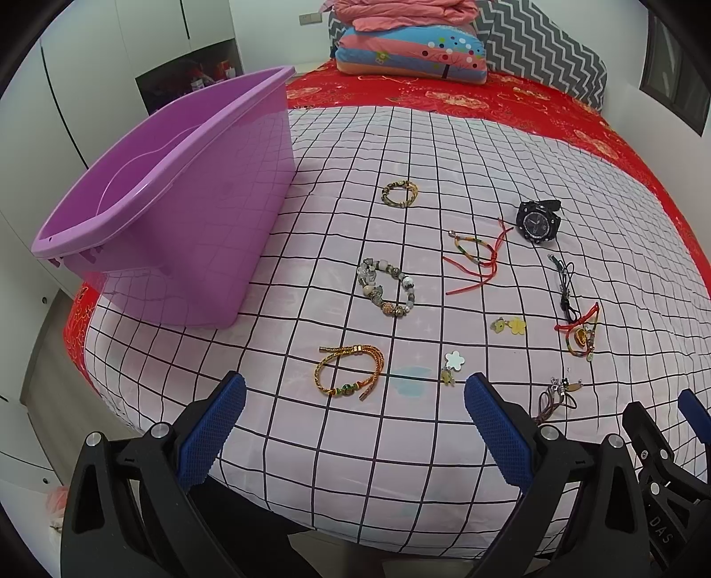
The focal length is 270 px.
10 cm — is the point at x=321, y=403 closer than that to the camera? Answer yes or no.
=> No
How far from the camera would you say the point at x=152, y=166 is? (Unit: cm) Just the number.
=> 30.2
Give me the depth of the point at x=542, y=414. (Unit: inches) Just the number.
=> 7.7
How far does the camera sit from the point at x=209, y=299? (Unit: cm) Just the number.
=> 22.1
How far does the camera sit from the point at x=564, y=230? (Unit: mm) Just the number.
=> 325
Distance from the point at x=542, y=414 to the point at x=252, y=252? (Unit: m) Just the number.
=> 0.347
